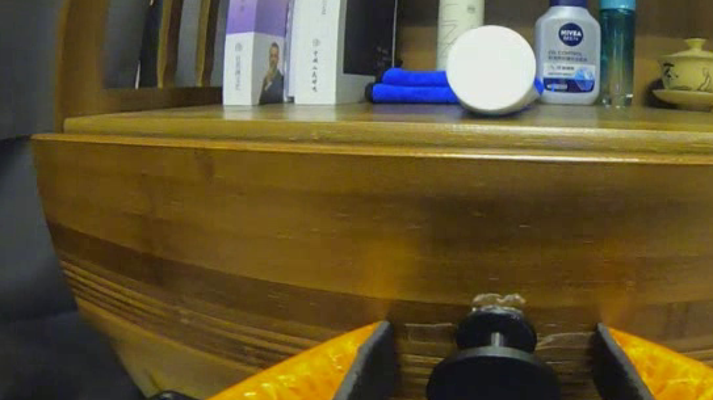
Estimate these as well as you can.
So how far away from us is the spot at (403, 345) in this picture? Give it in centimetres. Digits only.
15.9

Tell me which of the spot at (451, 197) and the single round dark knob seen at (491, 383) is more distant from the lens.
spot at (451, 197)

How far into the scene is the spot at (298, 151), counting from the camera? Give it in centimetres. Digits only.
15.2

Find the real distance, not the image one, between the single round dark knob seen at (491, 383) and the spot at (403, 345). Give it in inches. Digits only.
2.0

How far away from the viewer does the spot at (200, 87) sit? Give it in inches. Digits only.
14.0

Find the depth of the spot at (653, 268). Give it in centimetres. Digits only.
12.0

